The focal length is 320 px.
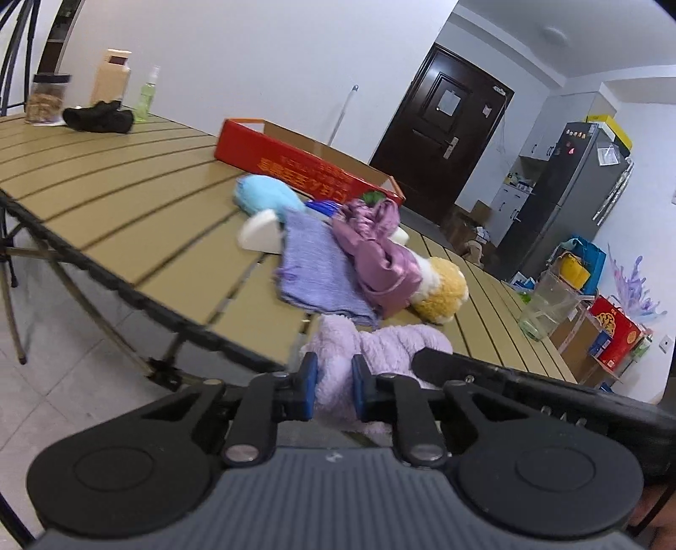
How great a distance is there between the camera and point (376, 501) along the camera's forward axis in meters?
0.046

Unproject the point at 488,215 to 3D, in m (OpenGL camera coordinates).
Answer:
(2.004, 0.898, -3.704)

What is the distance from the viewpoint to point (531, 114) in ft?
10.419

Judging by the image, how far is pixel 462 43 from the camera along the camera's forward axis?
115.75 inches

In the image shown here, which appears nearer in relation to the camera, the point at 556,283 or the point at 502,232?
the point at 556,283

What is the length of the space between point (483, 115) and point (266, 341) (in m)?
4.324

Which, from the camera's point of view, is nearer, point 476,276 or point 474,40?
point 476,276

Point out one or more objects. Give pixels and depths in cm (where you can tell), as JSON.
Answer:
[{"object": "fluffy lilac cloth", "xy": [393, 345]}, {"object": "pink satin cloth", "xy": [380, 258], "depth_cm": 25.8}, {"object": "fridge", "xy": [566, 195], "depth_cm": 195.6}]

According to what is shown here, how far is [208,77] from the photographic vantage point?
4.950 ft

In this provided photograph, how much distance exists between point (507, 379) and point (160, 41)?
2.445m

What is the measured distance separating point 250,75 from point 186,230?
1716 mm

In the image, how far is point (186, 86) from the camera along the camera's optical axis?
1.541 meters

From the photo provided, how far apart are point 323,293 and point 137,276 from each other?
0.149 m

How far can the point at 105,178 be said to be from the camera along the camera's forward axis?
278 mm

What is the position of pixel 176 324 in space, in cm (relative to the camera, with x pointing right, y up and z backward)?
(-10.3, -2.6, -18.5)

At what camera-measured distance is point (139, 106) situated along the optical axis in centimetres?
51.4

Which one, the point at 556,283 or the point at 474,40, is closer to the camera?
the point at 556,283

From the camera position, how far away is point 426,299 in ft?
1.042
